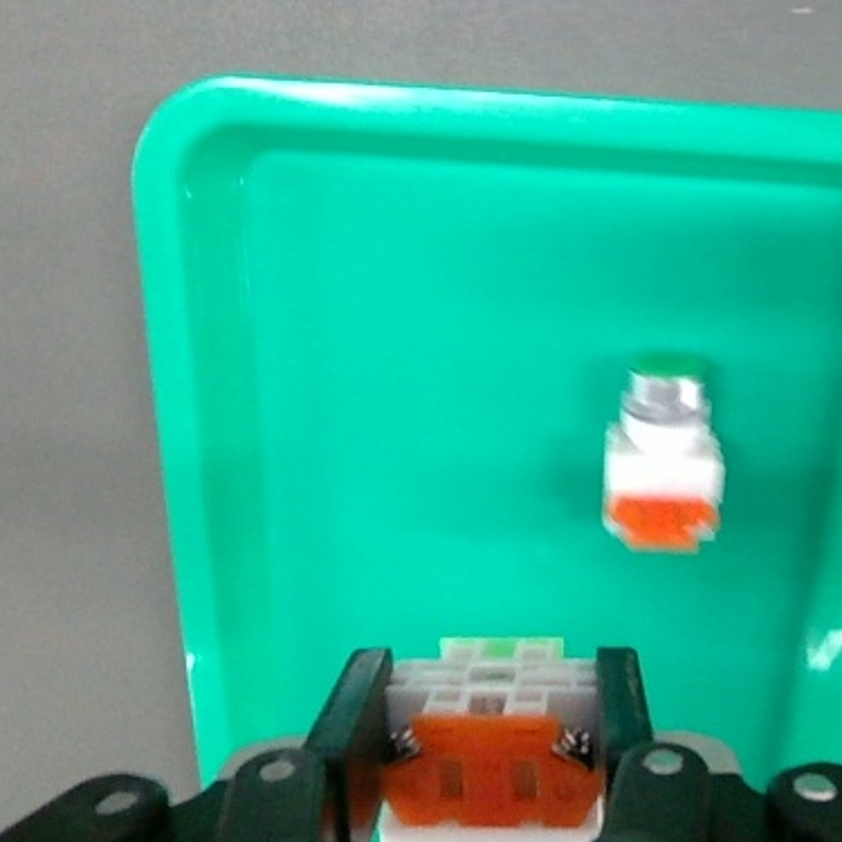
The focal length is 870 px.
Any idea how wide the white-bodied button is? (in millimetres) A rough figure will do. Around 38 millimetres
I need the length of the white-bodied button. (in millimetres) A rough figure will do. Around 65 millimetres
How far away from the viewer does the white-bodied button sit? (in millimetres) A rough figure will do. Around 289 millimetres
